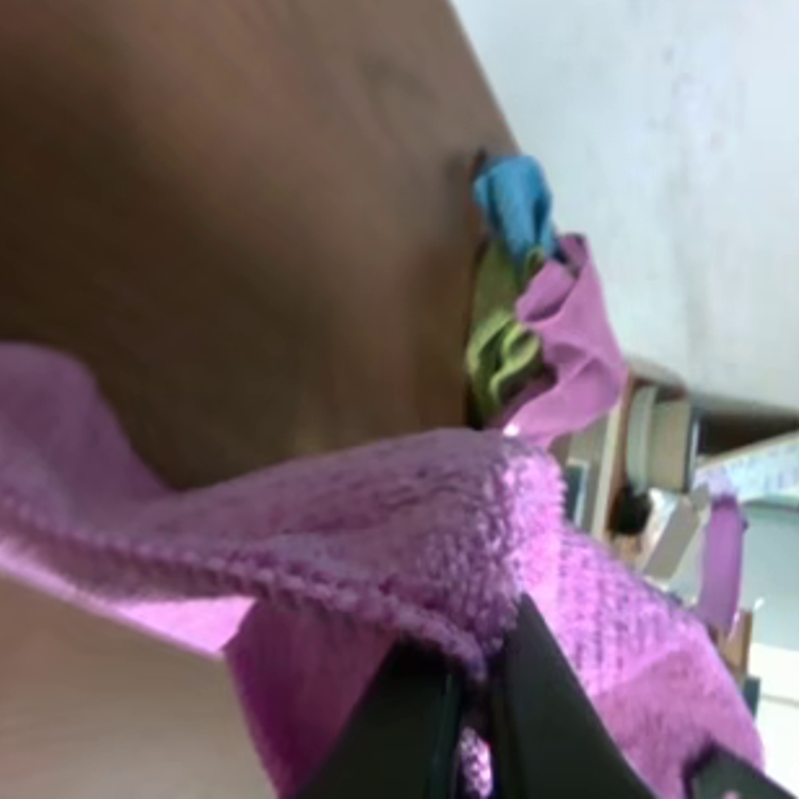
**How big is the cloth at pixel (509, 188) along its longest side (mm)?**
82

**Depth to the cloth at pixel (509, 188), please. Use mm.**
636

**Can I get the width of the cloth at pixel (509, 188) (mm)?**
53

